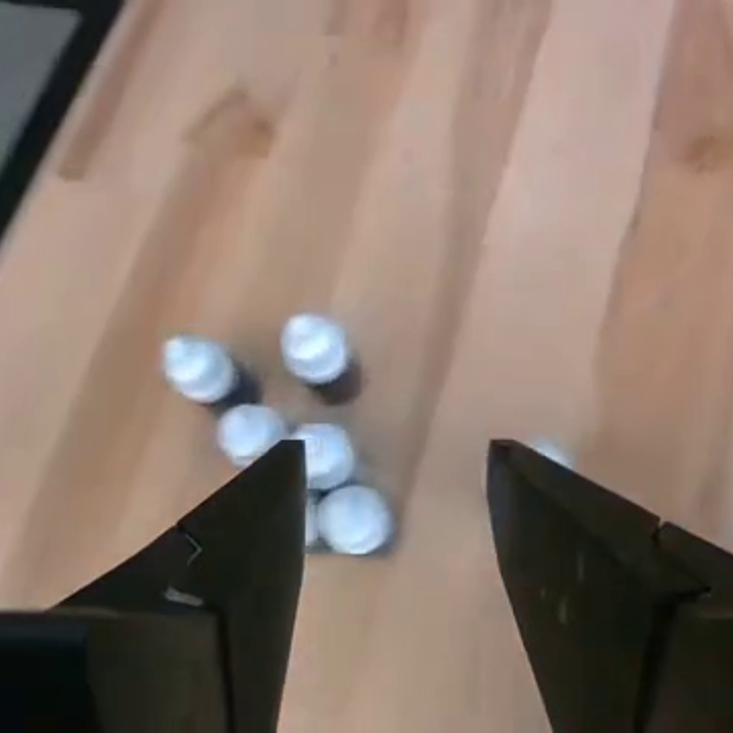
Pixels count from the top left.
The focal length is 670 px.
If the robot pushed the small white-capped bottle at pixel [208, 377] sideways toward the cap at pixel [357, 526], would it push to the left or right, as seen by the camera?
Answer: right
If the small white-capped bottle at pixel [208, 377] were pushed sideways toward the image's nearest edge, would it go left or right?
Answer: left
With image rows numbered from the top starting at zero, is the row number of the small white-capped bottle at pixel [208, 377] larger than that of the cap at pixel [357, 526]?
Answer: no
